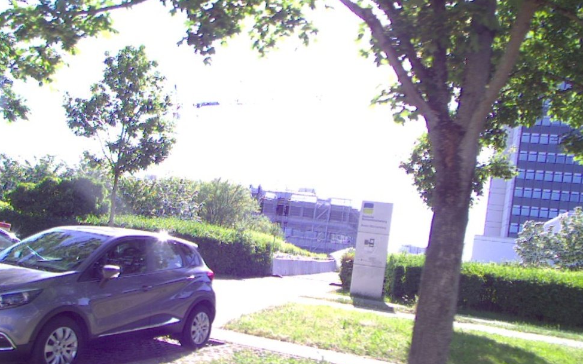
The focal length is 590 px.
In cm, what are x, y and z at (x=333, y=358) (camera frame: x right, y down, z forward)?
(60, 239, 814)

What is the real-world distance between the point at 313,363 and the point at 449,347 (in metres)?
2.94

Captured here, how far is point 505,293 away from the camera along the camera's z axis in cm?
1978

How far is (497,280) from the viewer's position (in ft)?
65.5

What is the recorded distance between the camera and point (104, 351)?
7.28m

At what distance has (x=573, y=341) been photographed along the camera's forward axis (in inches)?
579

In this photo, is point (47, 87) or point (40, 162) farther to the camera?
point (40, 162)

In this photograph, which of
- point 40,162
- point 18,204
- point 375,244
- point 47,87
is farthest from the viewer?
point 40,162

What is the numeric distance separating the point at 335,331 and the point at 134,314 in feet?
15.3

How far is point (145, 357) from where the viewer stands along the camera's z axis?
23.8 feet

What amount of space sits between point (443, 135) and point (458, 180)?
0.41 meters

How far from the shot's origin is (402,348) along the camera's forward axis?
952cm

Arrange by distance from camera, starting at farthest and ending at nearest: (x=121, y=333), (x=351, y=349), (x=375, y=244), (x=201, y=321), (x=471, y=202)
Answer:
(x=375, y=244), (x=351, y=349), (x=201, y=321), (x=121, y=333), (x=471, y=202)

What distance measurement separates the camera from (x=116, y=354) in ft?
23.7

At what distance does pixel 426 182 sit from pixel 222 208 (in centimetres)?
3831

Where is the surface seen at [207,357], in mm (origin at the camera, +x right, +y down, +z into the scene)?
(-1078, 2177, 7367)

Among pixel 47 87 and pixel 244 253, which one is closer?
pixel 47 87

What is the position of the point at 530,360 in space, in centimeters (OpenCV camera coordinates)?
(404, 293, 1016)

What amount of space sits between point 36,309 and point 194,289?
2.73 meters

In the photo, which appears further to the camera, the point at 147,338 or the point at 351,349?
the point at 351,349

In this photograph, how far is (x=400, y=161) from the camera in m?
15.8

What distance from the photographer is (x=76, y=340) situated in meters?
5.95

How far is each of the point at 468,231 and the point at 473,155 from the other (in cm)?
61
